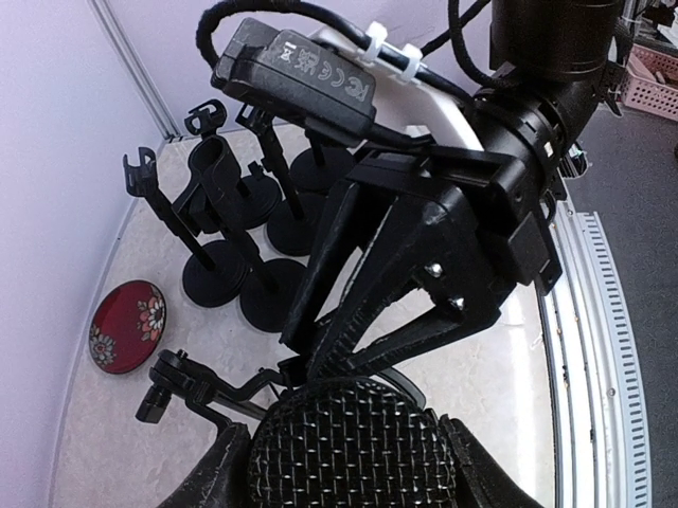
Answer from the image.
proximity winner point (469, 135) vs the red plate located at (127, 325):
Point (469, 135).
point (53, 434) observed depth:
17.3 inches.
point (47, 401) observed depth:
17.6 inches.
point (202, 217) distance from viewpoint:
12.2 inches.
